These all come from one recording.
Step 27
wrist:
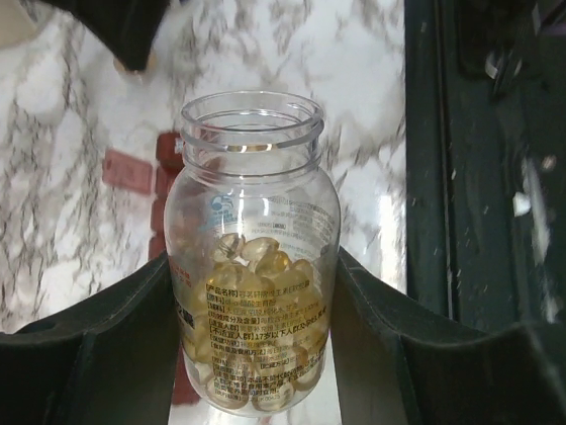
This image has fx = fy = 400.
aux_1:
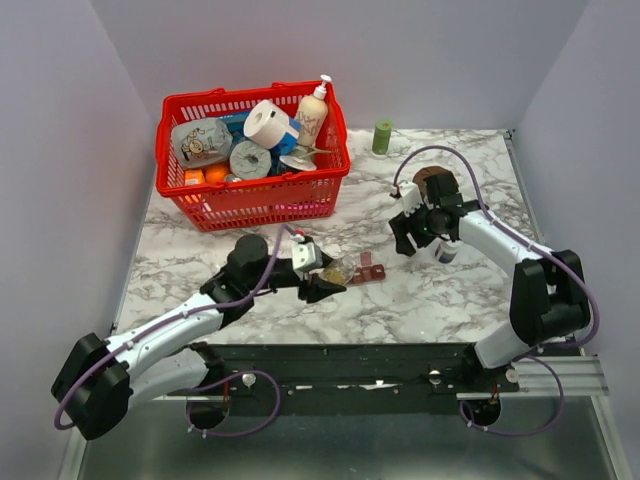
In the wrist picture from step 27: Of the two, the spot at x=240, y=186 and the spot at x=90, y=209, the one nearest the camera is the spot at x=240, y=186.
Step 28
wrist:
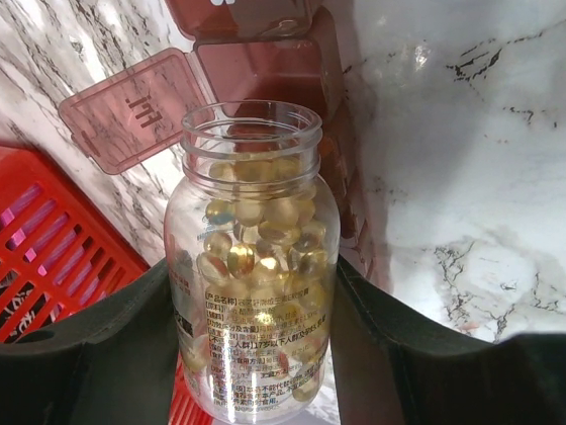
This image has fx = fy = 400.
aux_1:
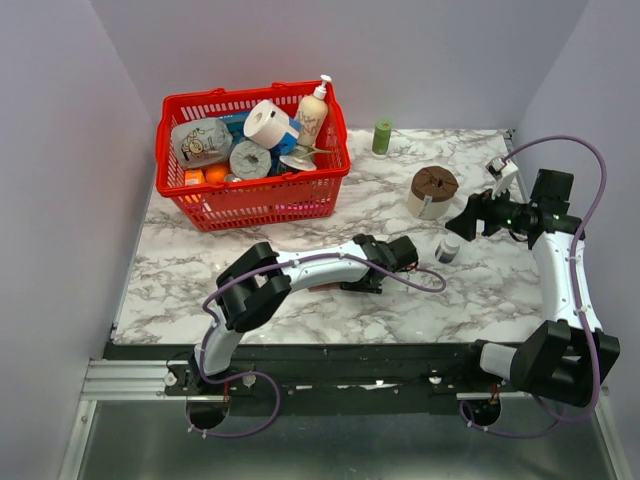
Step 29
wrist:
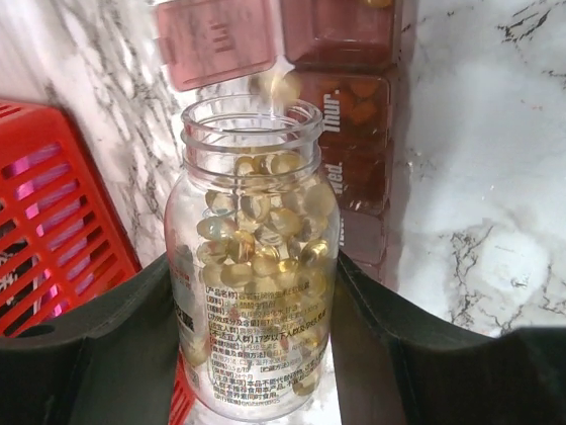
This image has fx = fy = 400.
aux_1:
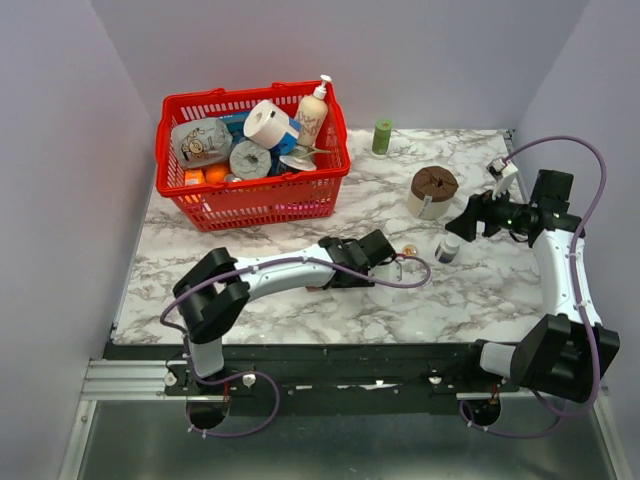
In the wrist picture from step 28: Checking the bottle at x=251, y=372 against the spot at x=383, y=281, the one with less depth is the bottle at x=251, y=372.
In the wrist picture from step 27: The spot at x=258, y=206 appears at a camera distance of 9.9 cm.
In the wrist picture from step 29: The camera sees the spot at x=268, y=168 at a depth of 9.3 cm.
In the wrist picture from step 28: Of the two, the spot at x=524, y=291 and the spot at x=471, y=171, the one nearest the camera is the spot at x=471, y=171.
